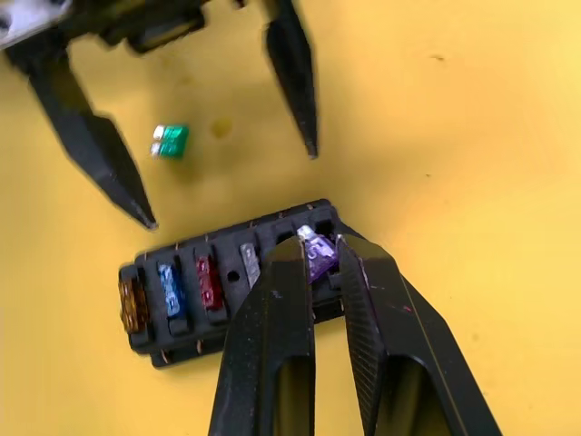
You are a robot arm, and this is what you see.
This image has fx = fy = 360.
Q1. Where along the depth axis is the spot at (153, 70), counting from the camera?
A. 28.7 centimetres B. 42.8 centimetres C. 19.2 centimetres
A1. C. 19.2 centimetres

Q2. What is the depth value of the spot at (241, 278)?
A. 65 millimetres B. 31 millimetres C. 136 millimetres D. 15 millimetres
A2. C. 136 millimetres

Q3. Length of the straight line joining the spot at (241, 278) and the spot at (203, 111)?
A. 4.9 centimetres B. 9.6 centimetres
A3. B. 9.6 centimetres

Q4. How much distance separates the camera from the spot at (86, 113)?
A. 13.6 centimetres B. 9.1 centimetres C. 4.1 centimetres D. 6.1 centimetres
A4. A. 13.6 centimetres

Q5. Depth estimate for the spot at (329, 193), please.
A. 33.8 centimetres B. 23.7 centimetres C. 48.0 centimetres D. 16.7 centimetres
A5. D. 16.7 centimetres

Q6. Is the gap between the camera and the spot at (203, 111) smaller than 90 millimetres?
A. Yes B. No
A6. B. No

